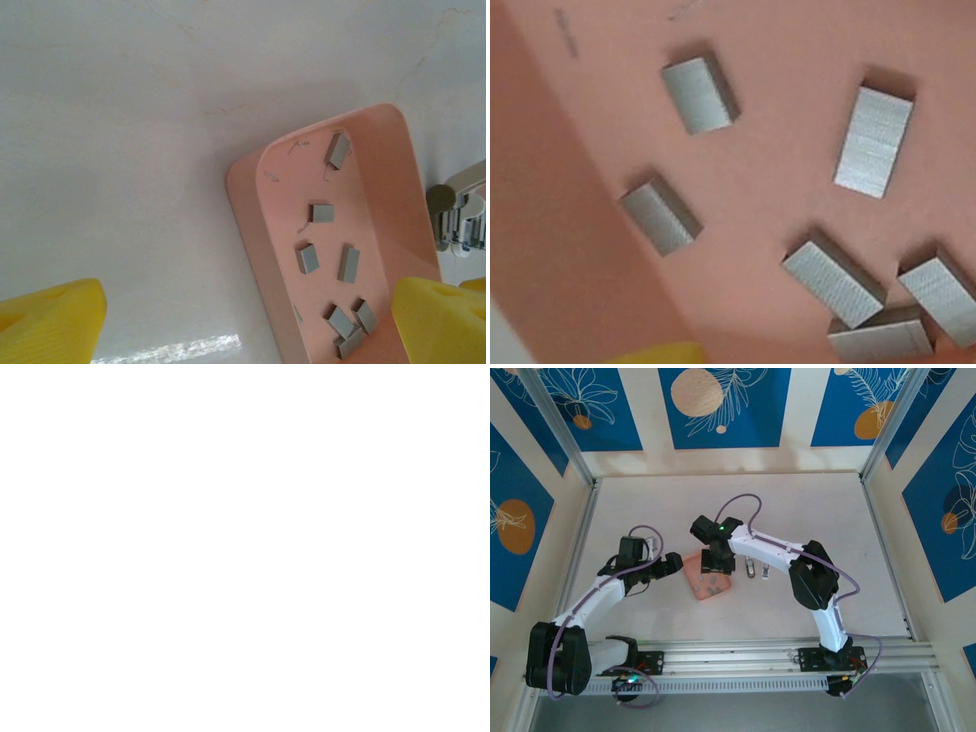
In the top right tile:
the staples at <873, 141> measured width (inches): 0.5
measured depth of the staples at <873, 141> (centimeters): 15.3
